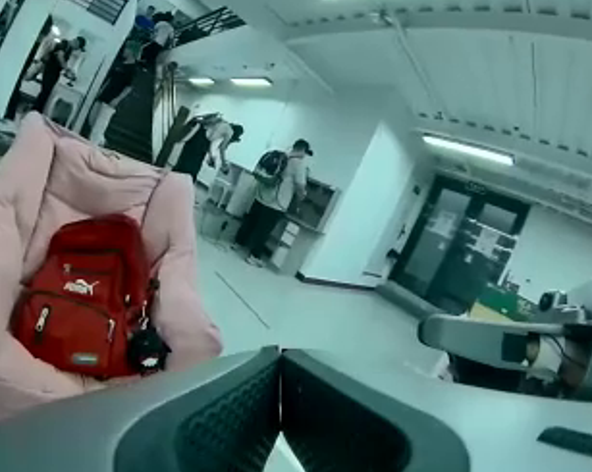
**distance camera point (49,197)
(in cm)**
52.2

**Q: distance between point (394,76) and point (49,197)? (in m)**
3.857

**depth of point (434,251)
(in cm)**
492.4

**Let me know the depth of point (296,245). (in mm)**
3752

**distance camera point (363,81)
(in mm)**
3645

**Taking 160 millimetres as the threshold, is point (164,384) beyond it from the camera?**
nope

